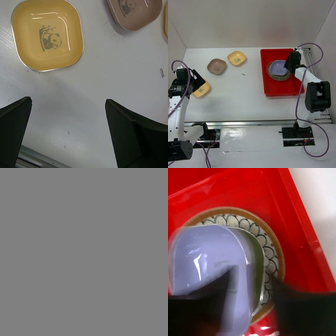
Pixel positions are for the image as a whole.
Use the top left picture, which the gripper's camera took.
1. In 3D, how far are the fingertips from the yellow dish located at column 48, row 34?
217 millimeters
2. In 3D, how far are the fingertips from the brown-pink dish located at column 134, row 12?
348 millimeters
